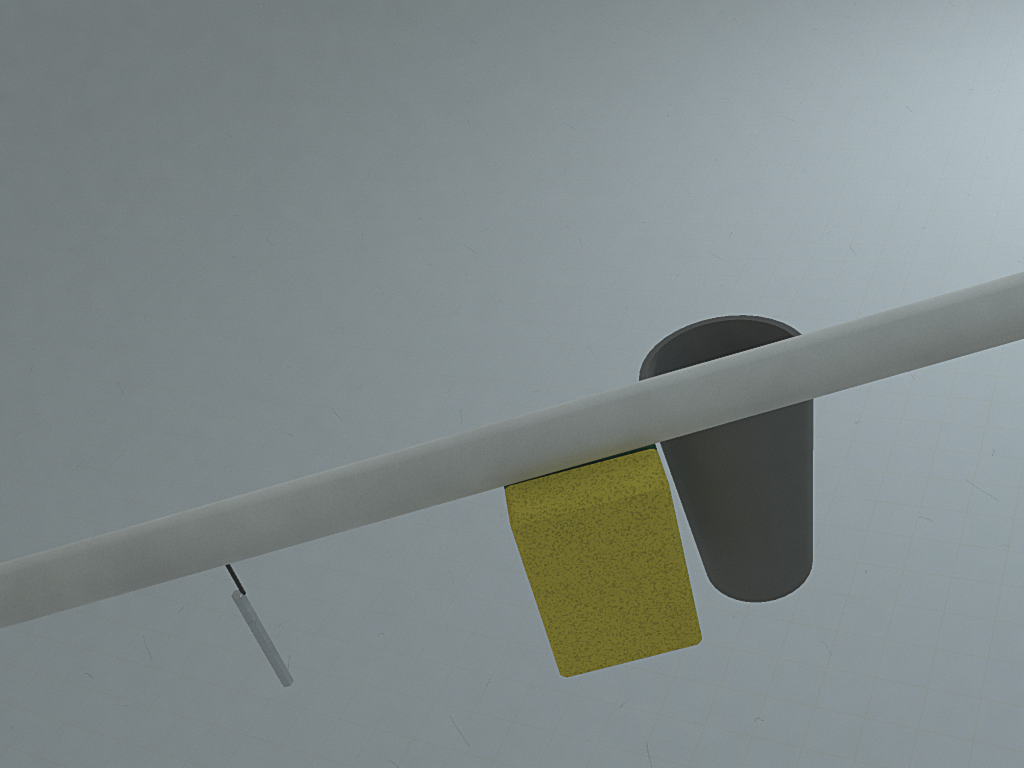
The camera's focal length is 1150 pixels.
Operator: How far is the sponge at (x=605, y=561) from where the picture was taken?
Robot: That's 415 millimeters.
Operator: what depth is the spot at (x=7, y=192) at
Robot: It's roughly 1892 millimeters from the lens.
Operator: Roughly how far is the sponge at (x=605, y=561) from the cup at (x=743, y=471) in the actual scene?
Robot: That's roughly 63 millimeters.
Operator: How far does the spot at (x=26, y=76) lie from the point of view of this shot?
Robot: Close to 2405 millimeters.
